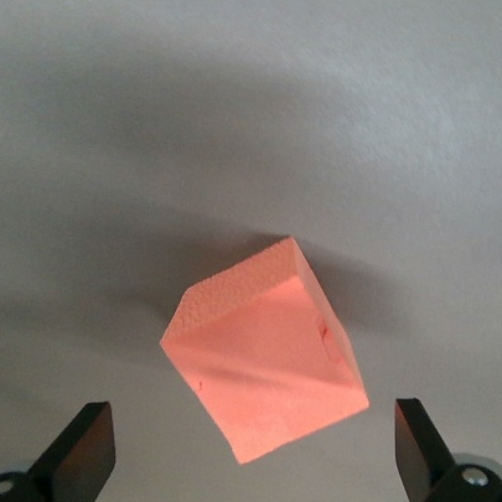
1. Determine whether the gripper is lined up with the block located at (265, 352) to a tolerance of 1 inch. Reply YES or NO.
YES.
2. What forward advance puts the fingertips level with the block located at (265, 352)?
Close to 21 millimetres.
